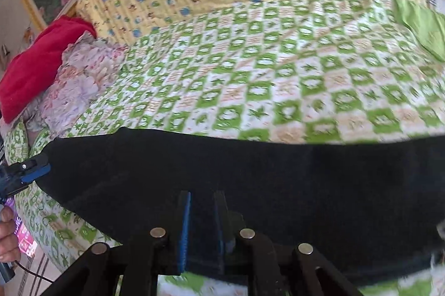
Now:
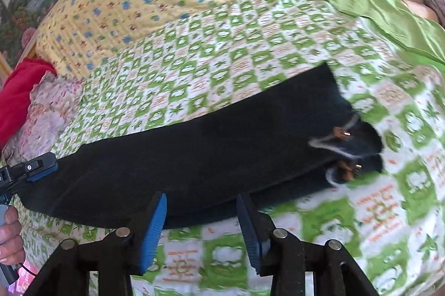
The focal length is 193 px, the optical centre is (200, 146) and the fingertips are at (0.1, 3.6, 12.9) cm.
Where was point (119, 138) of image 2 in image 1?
[175, 135]
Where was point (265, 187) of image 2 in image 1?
[393, 267]
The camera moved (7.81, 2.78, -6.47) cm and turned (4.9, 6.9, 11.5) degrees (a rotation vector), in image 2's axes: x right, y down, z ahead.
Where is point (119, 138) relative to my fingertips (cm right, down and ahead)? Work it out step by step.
Match in image 1: (175, 135)
Lens distortion: too large to triangulate
Depth by eye ~ 31.8 cm
Right of the camera ~ -14.4 cm
Down from the camera ~ -1.4 cm
From the fingertips = (right, down, depth) - fingertips = (-14.4, -1.4, 31.8) - (0.1, 3.6, 12.9) = (-14.5, -5.0, 18.9) cm
Between the fingers? no
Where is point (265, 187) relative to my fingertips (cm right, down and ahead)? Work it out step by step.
Match in image 1: (393, 267)
Lens distortion: too large to triangulate
Depth by eye ~ 13.8 cm
Right of the camera ~ 4.9 cm
Down from the camera ~ 3.1 cm
From the fingertips = (right, down, depth) - fingertips = (4.9, 3.1, 13.8) - (0.1, 3.6, 12.9) = (4.8, -0.5, 0.9) cm
Between the fingers? maybe
